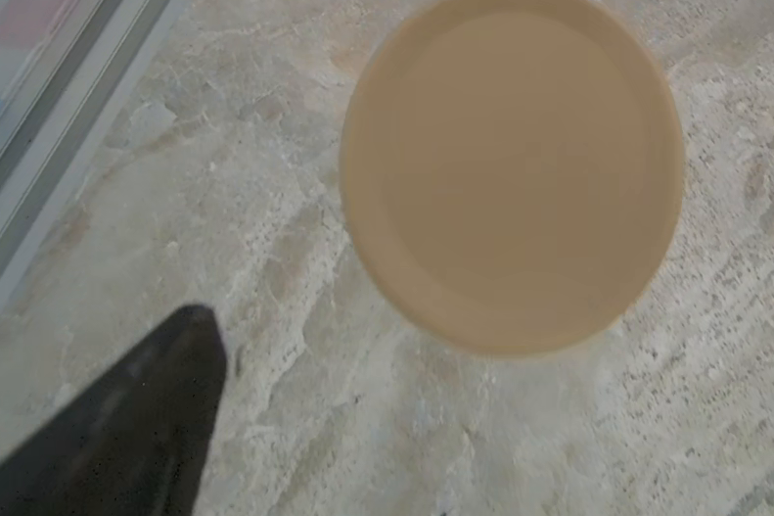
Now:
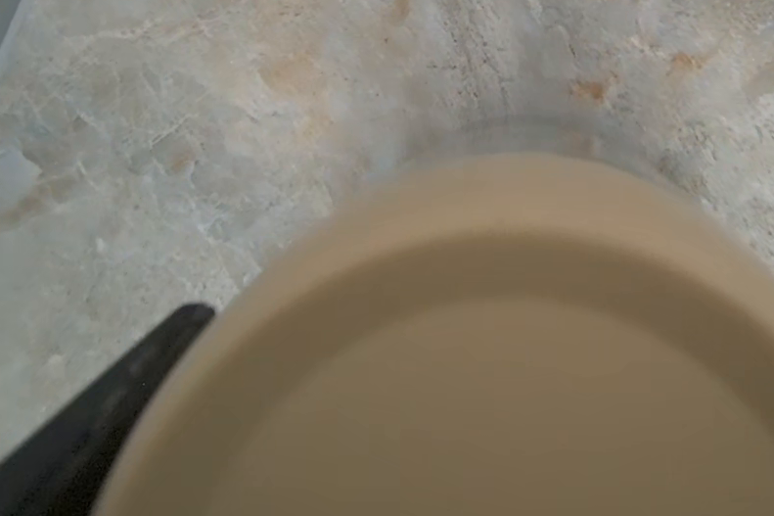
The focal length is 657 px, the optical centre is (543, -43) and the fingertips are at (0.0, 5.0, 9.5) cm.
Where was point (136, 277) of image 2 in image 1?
[235, 188]
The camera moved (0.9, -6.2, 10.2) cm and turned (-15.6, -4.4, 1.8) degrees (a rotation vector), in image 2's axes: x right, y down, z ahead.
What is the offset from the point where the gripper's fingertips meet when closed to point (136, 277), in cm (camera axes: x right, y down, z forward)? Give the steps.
In image 1: (235, 188)
Lens distortion: small
Corrected for the turn = (235, 188) rotated by (15.6, 4.4, -1.8) degrees = (314, 4)
Shift in y = 4 − 277 = -273 px
Pixels from centre = 4 − (-43) = 47 px
Depth = (focal length × move down − pixels from centre × move ahead) ÷ shift = (657 × (-6.2) − 47 × 10.2) ÷ (-273) = (-4073.4 − 479.4) ÷ (-273) = -4552.8 ÷ (-273) = 16.7 cm
Right of the camera ≈ -10.4 cm
Down from the camera ≈ 7.6 cm
Offset = (right, down, depth) − fingertips = (-10.4, 7.6, 16.7) − (0.0, 5.0, 9.5) = (-10.4, 2.6, 7.2) cm
Would the fingertips close on that exact spot? no
